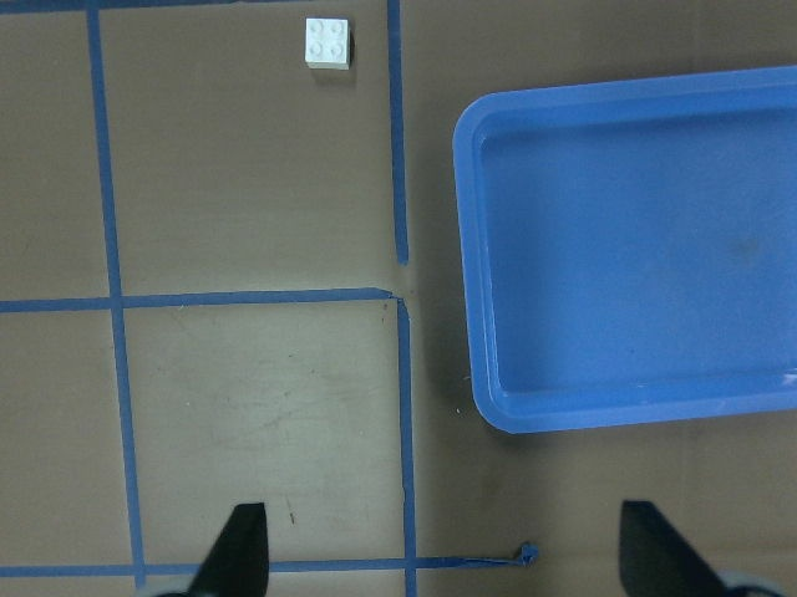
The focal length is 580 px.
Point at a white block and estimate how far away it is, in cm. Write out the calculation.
Position in the image: (325, 40)
Opposite edges: (305, 44), (349, 44)
Span in the image = 349 - 305 = 44 px
Actual span ~ 3.4 cm
Depth = focal length * actual span / span in the image = 580 * 3.4 / 44 = 44.8 cm
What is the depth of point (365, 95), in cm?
46.7
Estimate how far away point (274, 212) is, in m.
0.478
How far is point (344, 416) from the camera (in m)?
0.495
